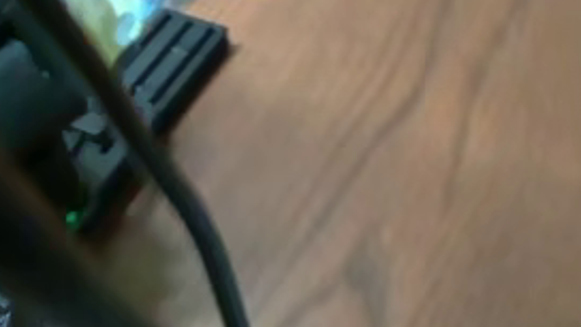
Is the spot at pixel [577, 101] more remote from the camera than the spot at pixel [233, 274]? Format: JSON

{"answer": true}

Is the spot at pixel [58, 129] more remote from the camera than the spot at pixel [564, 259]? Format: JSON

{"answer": false}

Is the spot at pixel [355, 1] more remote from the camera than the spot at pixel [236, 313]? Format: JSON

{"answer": true}

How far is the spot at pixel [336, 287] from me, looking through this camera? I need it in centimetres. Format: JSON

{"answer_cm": 43.0}

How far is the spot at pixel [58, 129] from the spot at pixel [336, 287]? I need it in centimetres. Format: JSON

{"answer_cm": 18.9}

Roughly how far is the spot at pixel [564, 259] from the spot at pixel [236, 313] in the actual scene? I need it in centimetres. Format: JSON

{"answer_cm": 20.9}

